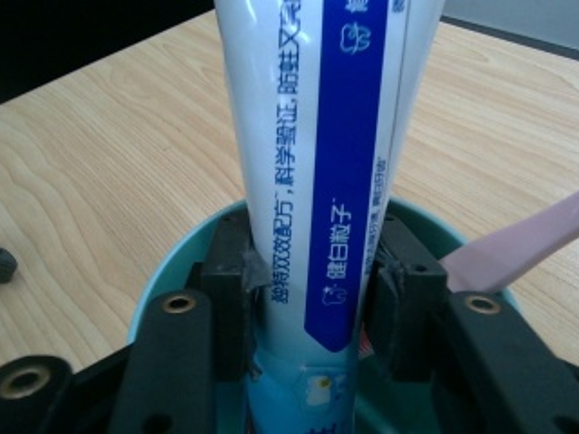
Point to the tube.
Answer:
[322,181]

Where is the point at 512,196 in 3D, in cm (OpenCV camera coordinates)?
(13.1, -1.2, 23.7)

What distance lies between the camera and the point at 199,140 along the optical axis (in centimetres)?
29.3

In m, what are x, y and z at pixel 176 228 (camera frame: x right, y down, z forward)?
(-0.070, 0.007, 0.239)

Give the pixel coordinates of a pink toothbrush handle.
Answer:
[556, 225]

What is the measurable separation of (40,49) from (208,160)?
1.173 ft

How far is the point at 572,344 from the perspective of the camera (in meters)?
0.18

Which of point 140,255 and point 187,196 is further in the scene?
point 187,196

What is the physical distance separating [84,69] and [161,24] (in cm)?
22.8

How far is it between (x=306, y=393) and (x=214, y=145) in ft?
0.76

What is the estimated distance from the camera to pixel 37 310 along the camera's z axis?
20.8 cm

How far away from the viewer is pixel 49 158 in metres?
0.29

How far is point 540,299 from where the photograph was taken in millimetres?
194

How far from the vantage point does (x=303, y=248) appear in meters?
0.07

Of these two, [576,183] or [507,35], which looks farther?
[507,35]

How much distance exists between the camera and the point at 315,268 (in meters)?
0.07

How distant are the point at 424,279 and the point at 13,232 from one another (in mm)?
270

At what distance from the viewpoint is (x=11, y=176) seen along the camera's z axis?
284mm

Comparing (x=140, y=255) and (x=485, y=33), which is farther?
(x=485, y=33)
